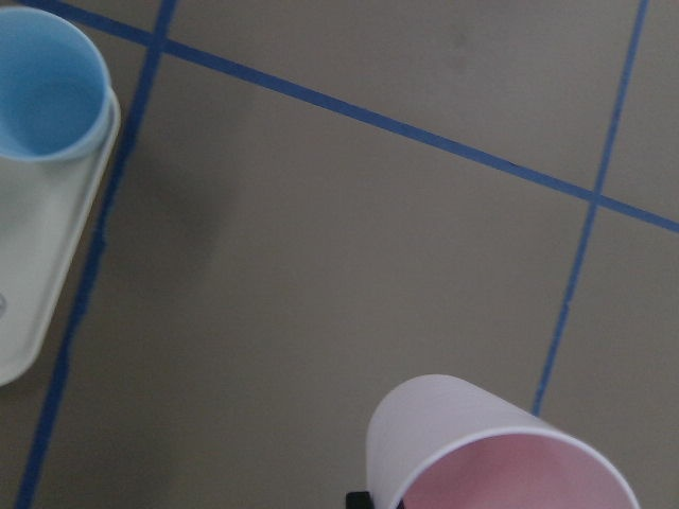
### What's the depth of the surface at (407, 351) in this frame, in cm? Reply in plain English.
In camera coordinates, the surface at (407, 351) has a depth of 41.6 cm.

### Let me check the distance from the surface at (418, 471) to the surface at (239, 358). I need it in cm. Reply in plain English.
Going straight from the surface at (418, 471) to the surface at (239, 358) covers 25.3 cm.

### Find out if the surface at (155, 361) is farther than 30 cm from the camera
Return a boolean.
true

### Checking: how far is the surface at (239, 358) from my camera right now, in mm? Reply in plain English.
The z-distance from the camera to the surface at (239, 358) is 374 mm.

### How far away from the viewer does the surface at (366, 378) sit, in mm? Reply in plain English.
The surface at (366, 378) lies at roughly 406 mm from the camera.

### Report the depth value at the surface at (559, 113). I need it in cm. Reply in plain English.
The surface at (559, 113) appears at a camera distance of 44.5 cm.

